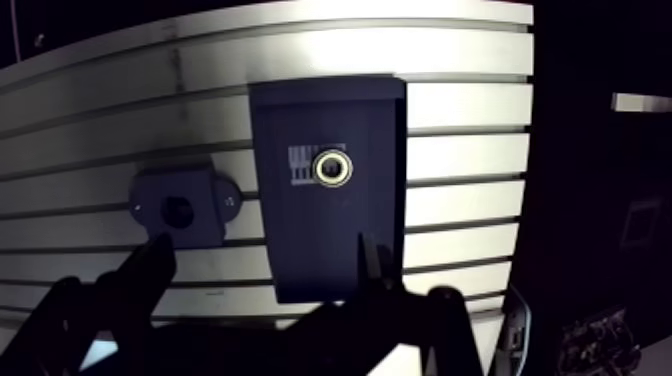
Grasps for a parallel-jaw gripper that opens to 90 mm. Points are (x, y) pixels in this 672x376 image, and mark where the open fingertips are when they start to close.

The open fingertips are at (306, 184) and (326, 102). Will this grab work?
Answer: No

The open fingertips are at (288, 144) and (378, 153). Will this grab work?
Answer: No

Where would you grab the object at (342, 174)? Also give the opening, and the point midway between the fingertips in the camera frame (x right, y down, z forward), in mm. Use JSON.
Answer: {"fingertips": [[299, 167], [364, 165]], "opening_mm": 57, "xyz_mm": [0, -28, 339]}

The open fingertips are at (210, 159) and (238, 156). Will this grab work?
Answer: No

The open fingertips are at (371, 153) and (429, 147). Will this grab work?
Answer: Yes

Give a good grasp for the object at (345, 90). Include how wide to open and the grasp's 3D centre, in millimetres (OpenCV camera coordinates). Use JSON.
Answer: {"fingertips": [[249, 172], [279, 170]], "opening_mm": 27, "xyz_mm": [-59, -24, 336]}

